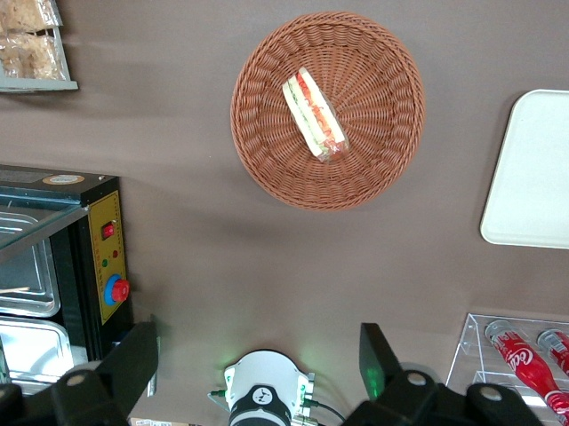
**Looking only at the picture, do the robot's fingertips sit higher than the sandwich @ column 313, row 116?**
no

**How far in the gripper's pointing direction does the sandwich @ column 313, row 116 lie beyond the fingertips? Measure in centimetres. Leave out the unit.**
35.3

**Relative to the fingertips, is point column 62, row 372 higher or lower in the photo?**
lower

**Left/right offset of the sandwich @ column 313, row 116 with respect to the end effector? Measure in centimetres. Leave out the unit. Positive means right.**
5.2

